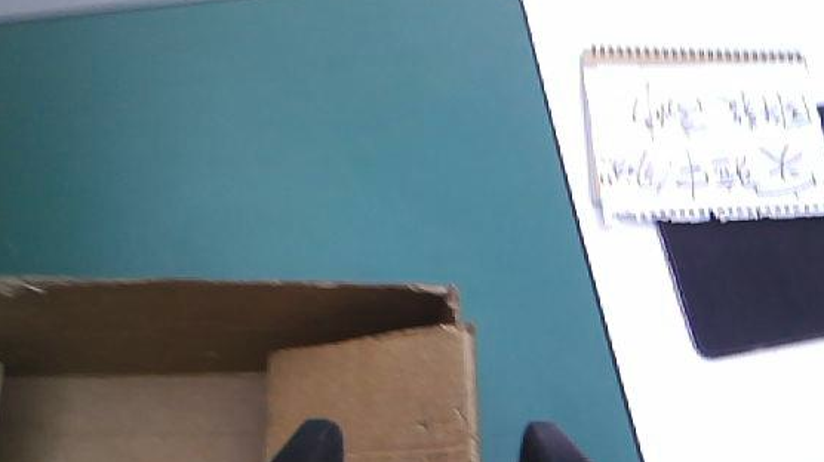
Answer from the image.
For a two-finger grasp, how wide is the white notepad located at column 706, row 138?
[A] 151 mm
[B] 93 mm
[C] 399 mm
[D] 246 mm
[A] 151 mm
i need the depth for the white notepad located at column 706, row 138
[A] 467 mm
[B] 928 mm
[A] 467 mm
